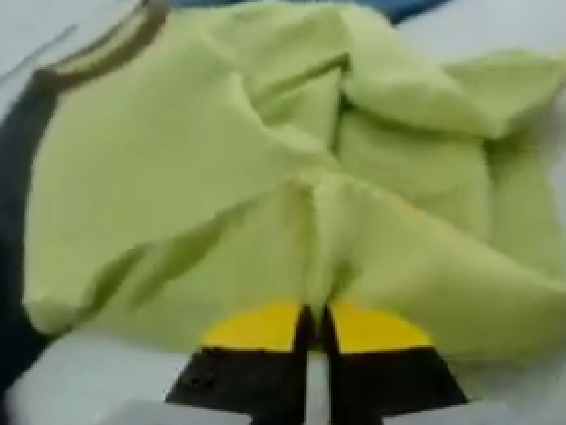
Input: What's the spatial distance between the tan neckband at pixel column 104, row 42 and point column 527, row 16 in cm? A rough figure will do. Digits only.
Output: 36
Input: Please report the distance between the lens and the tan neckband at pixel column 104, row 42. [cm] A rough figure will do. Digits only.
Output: 30
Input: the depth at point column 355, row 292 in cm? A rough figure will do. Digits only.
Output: 13
